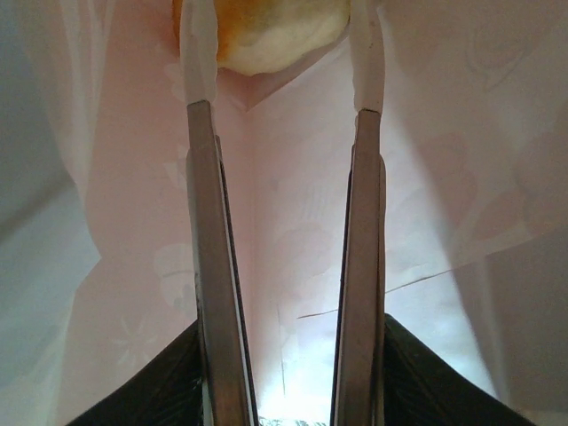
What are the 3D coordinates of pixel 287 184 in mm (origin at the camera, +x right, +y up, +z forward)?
(1, 26, 279)

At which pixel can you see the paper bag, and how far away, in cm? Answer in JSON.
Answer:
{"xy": [302, 178], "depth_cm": 26.7}

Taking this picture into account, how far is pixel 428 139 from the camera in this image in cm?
20.2

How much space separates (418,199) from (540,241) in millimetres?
65

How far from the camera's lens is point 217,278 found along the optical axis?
0.081m

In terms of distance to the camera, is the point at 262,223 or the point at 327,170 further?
the point at 262,223

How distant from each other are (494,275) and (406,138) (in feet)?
0.303

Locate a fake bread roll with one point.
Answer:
(267, 35)

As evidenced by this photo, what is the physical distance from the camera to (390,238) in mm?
223

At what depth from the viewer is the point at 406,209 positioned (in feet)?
0.704

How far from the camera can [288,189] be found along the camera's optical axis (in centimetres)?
27.8

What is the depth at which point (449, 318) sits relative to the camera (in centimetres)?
20.2

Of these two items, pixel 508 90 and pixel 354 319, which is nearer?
pixel 354 319

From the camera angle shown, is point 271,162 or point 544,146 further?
point 271,162

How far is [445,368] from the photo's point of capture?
63 mm

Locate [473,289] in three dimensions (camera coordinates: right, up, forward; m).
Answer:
(0.105, -0.041, 0.192)

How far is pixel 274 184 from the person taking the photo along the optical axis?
0.945 feet

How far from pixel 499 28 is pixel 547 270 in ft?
0.404
